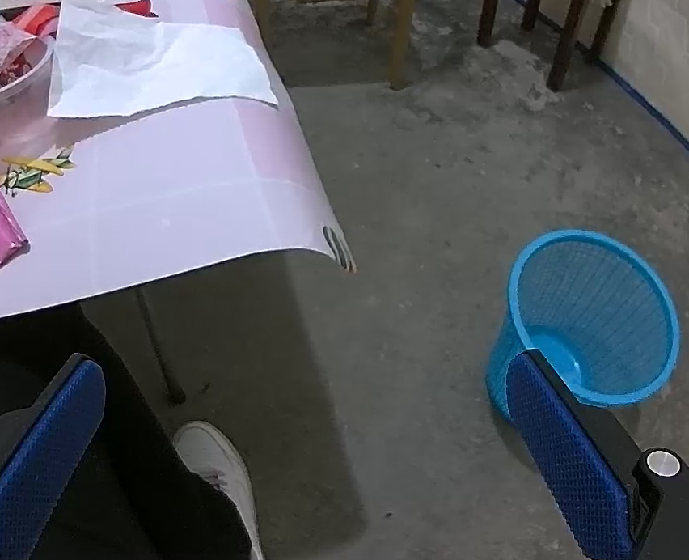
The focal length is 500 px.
[request] How far is pixel <352, 79> from where the picture was taken? Roughly is fine.
[reply] 115 cm
[request] Estimate depth: pixel <572, 276>. Roughly is fine.
[reply] 68 cm
[request] Estimate depth: pixel <201, 66>. Roughly is fine.
[reply] 35 cm
[request] Does pixel <367, 9> lie farther from the camera than pixel <585, 216>? (Y/N)
[reply] Y
